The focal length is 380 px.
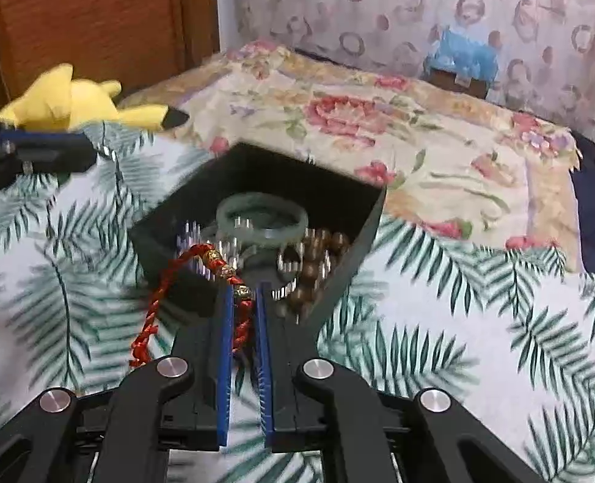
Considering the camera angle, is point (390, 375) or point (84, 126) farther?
point (84, 126)

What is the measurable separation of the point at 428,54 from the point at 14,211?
77.69 inches

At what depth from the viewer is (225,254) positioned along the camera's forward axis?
0.869ft

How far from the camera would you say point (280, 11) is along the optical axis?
6.228 feet

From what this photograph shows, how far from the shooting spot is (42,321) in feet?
0.745

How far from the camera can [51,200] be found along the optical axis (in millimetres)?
320

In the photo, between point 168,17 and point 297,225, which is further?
point 168,17

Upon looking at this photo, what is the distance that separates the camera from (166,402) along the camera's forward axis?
0.237 feet

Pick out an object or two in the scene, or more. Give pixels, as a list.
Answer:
- pale green bangle (262,215)
- red braided cord bracelet (161,309)

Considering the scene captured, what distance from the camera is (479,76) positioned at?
1560mm

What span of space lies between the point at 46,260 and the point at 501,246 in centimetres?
75.7

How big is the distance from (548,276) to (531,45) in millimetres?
1783

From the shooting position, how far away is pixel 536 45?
1.403 meters

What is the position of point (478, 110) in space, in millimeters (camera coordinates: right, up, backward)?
(625, 418, -1117)

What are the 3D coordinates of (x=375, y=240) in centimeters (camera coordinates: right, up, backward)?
(6.3, 0.0, -30.2)

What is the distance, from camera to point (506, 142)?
100.5cm

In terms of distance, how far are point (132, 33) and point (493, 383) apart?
1.283 metres

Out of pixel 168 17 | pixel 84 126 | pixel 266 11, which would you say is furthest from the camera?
pixel 266 11
